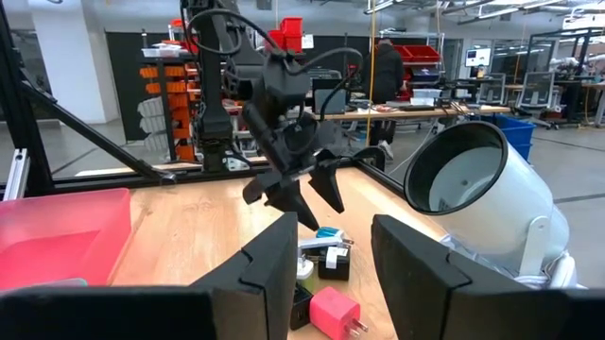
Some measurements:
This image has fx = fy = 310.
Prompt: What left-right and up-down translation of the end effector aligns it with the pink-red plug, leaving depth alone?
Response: 0.7 inches right and 6.5 inches down

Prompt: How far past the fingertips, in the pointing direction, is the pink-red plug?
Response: 4.8 inches

